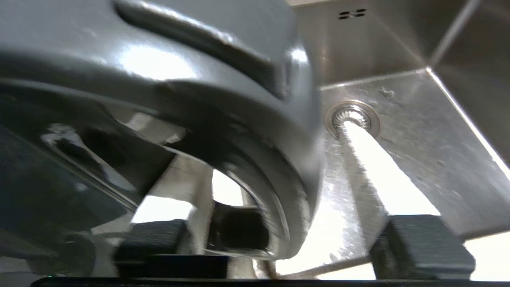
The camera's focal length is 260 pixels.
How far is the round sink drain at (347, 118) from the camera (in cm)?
57.4
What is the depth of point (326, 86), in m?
0.608
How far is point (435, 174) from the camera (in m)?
0.494
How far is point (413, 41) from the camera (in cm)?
54.7
